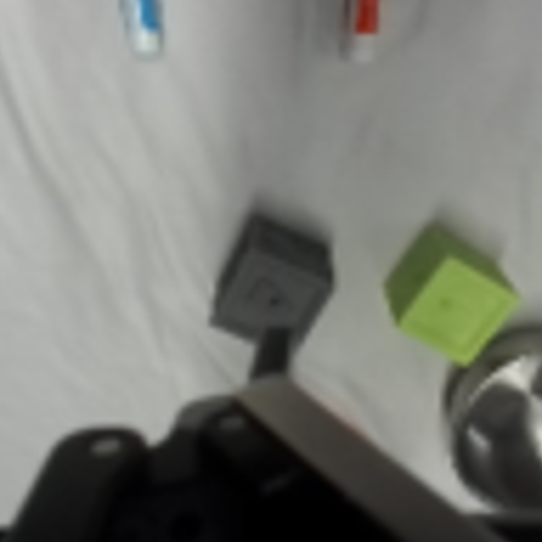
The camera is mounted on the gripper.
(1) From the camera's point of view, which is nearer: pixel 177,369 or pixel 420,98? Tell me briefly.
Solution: Closer: pixel 420,98
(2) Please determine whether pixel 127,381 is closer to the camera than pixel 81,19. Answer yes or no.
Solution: no
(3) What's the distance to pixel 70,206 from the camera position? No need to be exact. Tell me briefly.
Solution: Its depth is about 0.42 m.
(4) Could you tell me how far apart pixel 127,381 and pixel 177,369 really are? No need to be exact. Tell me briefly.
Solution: Straight line: 0.04 m.
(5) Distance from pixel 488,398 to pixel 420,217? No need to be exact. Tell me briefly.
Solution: Estimated: 0.13 m.
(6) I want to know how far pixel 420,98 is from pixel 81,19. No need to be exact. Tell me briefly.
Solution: About 0.19 m, straight-line.
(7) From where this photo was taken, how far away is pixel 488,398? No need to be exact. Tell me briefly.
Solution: Approximately 0.45 m.
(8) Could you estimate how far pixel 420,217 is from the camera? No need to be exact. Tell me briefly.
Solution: 0.41 m or so.
